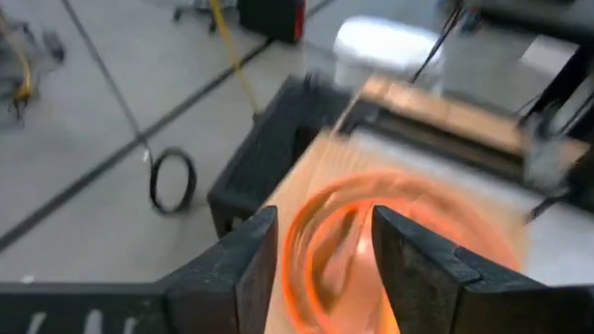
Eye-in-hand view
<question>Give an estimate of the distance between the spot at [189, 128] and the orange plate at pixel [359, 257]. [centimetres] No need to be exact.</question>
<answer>171 centimetres</answer>
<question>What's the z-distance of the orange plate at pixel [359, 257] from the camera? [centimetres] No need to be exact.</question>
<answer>21 centimetres</answer>
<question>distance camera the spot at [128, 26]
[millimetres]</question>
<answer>2520 millimetres</answer>
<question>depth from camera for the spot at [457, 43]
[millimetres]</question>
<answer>2544 millimetres</answer>
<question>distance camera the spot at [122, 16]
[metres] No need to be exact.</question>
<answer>2.62 metres</answer>
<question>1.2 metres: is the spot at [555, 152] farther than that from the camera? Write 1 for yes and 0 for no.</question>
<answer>0</answer>
